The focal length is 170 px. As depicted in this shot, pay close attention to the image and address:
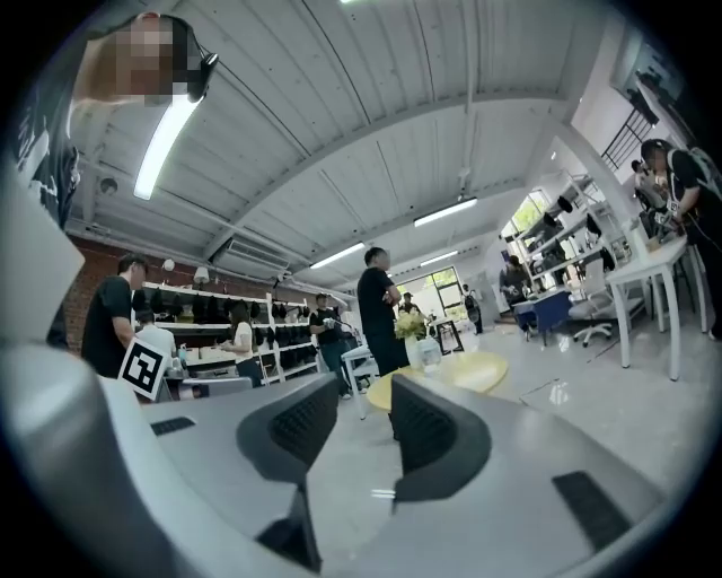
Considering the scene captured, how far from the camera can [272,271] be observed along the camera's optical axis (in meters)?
3.342

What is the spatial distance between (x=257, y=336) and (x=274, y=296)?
143.3cm

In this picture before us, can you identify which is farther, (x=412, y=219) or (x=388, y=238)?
(x=388, y=238)

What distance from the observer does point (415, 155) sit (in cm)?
187.5

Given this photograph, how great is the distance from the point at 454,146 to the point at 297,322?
4067mm

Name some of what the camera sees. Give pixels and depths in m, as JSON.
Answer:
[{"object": "table", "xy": [457, 371], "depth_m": 0.622}]

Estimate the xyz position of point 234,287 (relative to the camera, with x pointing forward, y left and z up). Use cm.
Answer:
(277.4, 247.7, 6.4)

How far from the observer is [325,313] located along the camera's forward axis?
2.826 m

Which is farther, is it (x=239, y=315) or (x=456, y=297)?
(x=456, y=297)

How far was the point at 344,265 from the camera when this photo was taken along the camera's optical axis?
473.5 centimetres

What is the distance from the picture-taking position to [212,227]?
2051mm

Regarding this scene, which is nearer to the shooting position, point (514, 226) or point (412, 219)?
point (412, 219)

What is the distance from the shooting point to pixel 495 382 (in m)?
0.412

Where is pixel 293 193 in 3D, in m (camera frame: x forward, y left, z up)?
(2.069, 0.973, 1.347)

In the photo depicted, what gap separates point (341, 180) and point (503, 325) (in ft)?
18.342

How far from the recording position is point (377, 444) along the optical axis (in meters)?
1.180

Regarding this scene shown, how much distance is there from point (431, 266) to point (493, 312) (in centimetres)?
289.2

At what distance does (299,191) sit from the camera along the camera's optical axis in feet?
6.769
